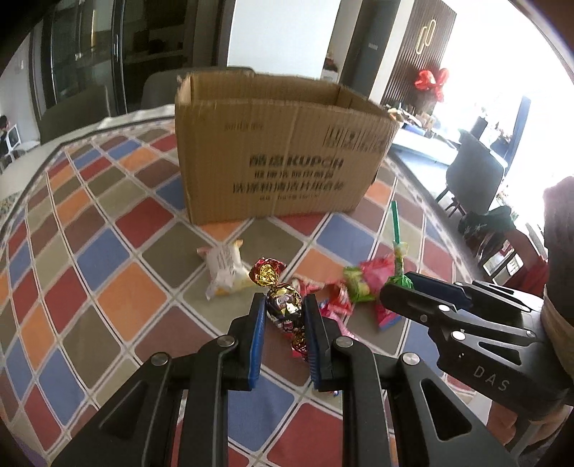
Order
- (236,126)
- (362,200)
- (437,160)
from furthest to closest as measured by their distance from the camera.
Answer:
1. (437,160)
2. (362,200)
3. (236,126)

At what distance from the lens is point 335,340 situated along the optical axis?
77mm

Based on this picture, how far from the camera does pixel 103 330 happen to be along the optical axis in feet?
0.505

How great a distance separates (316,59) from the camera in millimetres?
1010

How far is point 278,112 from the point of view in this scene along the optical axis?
16.0 centimetres

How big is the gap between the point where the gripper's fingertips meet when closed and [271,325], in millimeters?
79

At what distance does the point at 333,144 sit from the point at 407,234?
198 mm

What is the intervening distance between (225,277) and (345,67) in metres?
3.678

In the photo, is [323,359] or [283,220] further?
[283,220]

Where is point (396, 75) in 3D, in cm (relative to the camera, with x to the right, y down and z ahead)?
(125.0, -187.0, 167.8)

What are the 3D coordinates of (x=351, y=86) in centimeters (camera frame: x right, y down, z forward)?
(102.9, -240.2, 261.7)

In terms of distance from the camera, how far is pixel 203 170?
188mm

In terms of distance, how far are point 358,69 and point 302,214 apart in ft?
11.203

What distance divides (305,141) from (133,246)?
22.3 cm

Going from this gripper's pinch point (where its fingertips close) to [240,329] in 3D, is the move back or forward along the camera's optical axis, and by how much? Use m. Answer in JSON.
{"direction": "back", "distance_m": 0.041}

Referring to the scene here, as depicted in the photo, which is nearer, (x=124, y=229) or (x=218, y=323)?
(x=218, y=323)

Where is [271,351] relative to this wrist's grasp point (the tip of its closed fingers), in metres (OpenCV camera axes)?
(-0.011, 0.061, 0.051)

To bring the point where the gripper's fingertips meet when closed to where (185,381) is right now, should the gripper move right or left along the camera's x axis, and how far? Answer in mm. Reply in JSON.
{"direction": "left", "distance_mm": 36}

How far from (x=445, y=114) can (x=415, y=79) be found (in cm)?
82.3

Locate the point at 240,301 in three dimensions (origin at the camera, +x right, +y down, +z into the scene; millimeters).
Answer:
(-42, 56, 206)

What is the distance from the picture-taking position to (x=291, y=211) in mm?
276

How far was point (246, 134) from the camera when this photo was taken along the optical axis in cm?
17.1

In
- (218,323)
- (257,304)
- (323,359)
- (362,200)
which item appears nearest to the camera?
(323,359)

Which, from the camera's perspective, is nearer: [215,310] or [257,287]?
[215,310]

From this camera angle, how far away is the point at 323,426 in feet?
0.470

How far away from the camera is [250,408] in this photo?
5.78 inches

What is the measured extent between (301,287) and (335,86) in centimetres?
29.7
